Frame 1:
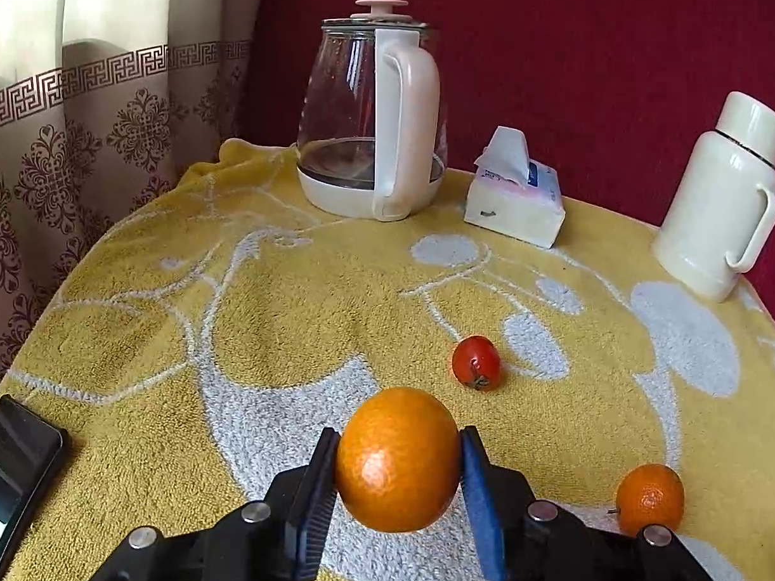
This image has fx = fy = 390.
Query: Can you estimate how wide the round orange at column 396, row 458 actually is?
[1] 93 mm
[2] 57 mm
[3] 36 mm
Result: 3
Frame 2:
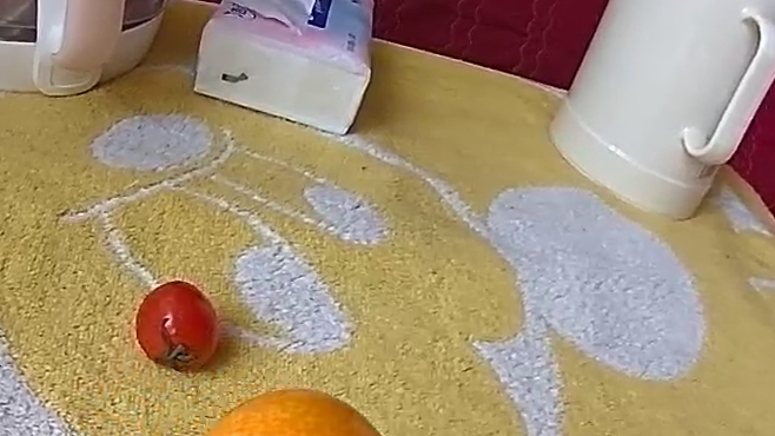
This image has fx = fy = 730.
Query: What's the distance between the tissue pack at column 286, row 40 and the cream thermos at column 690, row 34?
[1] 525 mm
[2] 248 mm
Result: 2
